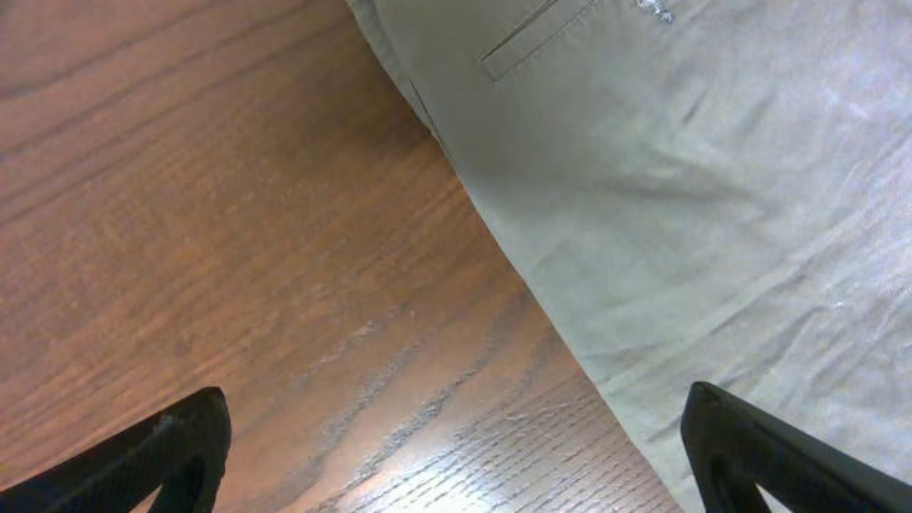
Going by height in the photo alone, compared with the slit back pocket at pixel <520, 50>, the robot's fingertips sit lower.
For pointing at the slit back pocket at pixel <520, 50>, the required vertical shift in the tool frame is up.
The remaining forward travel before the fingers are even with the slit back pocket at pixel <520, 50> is 13.6cm.
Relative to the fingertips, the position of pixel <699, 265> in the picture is higher.
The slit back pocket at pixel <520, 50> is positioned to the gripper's right.
